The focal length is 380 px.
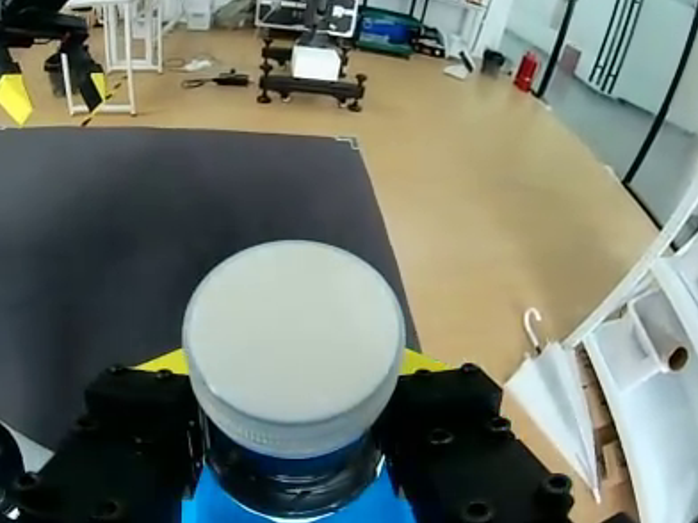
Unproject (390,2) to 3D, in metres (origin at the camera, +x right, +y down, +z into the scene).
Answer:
(0.506, -2.654, 3.231)

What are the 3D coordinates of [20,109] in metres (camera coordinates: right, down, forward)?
(-0.243, -0.104, 0.183)

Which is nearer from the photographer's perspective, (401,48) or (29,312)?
(29,312)

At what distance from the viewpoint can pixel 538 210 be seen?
2.006 metres

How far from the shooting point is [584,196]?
2262 millimetres

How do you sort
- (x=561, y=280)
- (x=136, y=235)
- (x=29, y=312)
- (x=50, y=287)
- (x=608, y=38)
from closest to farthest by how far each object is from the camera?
1. (x=29, y=312)
2. (x=50, y=287)
3. (x=136, y=235)
4. (x=561, y=280)
5. (x=608, y=38)

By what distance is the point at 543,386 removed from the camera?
1.196 m

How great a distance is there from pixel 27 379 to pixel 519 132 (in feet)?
10.440

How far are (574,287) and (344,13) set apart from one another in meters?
2.928

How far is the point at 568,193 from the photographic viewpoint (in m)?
2.231

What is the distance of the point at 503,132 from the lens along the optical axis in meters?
2.621

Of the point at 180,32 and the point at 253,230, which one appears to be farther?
the point at 180,32

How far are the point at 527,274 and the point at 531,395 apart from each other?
2.101ft

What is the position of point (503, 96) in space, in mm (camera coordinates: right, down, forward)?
(1538, -1531, 3193)

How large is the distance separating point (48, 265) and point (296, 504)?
39.3 cm

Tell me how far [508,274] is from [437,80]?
222.7 cm

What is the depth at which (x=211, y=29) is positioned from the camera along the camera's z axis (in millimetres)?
3032

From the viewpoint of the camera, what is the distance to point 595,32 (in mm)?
2556

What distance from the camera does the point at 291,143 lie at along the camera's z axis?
22.24 inches

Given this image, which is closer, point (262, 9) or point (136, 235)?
point (136, 235)

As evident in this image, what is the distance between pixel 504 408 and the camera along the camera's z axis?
1.150 meters

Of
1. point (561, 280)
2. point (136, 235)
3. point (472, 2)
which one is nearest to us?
point (136, 235)
